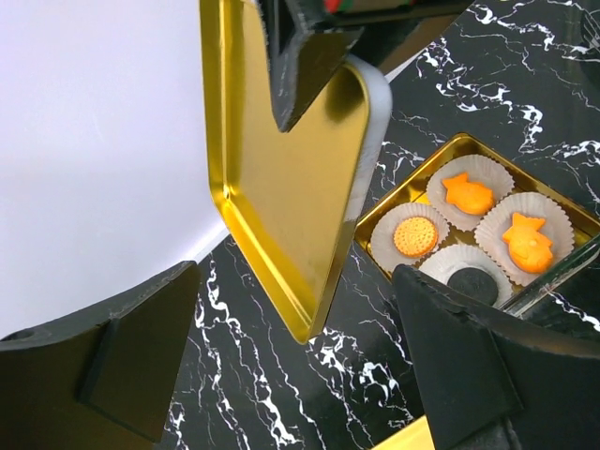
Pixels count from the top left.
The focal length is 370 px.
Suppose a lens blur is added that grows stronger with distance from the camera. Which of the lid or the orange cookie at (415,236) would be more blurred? the orange cookie
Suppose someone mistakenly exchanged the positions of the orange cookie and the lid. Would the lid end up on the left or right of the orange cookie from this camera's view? right
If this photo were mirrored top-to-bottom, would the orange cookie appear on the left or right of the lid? right
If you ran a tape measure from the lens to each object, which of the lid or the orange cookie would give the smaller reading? the lid
